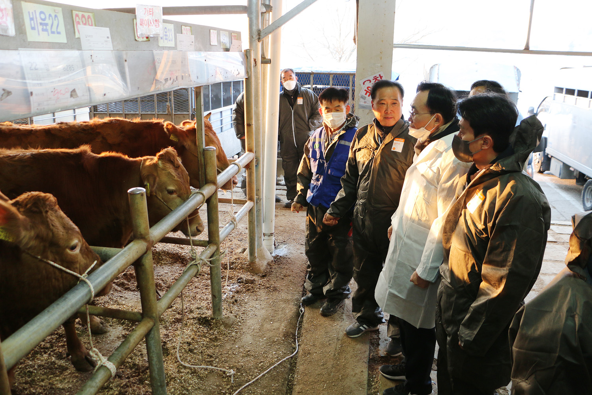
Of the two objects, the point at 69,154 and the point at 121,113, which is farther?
the point at 121,113

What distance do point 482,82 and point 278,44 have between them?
84.9 inches

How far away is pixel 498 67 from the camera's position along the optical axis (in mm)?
10867

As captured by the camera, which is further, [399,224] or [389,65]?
[389,65]

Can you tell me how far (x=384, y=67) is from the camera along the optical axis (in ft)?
12.7

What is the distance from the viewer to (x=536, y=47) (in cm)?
435

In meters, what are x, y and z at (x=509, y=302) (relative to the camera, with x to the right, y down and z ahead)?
(0.92, 0.45, 1.77)

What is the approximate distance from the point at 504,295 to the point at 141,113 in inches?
292

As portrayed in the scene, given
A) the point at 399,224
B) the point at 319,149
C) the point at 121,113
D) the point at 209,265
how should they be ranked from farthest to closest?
the point at 121,113
the point at 319,149
the point at 209,265
the point at 399,224

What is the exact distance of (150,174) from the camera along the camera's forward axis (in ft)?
8.76

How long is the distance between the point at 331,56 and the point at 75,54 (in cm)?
2406

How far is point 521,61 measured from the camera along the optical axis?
1806 cm

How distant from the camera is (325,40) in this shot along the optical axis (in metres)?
23.9

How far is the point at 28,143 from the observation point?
3340mm

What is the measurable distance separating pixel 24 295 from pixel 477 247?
2064mm

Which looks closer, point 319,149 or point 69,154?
point 69,154

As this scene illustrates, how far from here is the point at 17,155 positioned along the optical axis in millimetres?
2604

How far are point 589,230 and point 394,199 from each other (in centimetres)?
160

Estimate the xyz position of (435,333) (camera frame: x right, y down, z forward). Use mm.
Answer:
(862, 842, 2561)

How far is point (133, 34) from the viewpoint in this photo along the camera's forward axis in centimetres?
209

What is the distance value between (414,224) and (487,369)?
0.87 m

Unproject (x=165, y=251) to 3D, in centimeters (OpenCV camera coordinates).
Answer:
(-147, 60, 467)

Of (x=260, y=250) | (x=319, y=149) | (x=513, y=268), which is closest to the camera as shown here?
(x=513, y=268)
